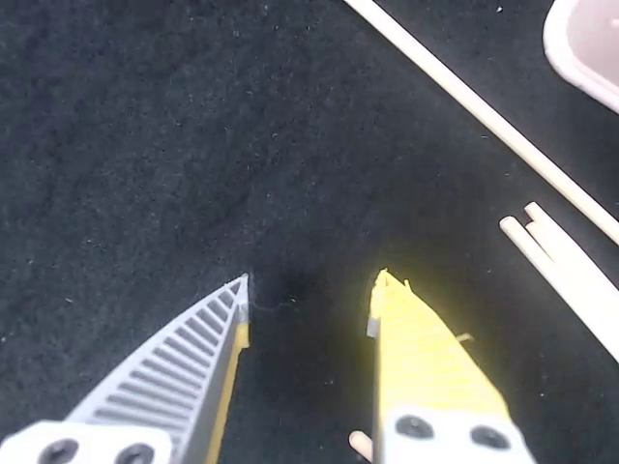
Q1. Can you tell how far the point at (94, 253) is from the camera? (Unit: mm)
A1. Looks like 142 millimeters.

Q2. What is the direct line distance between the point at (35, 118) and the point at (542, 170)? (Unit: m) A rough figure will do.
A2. Approximately 0.18 meters.

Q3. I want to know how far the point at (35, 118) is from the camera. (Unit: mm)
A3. Estimated at 142 millimeters.

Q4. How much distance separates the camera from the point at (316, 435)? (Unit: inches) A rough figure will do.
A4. Its depth is about 6 inches.

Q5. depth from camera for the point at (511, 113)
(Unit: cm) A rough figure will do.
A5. 16 centimeters or so.

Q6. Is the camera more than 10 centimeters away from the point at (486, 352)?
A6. Yes

